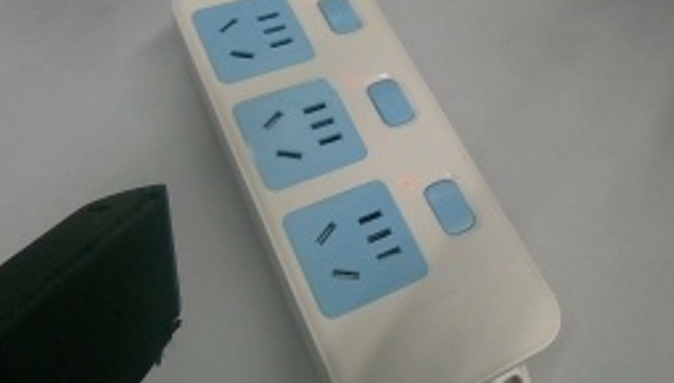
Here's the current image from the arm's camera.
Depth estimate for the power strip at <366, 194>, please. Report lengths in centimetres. 17.8
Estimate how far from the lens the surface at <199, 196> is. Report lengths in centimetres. 20.7
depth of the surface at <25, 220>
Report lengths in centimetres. 20.0
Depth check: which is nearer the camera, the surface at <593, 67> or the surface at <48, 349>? surface at <48, 349>
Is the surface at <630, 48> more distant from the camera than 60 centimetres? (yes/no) no
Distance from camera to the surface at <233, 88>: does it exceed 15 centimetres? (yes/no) yes
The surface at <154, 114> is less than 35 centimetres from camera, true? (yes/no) yes
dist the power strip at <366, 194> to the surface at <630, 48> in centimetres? 16.0
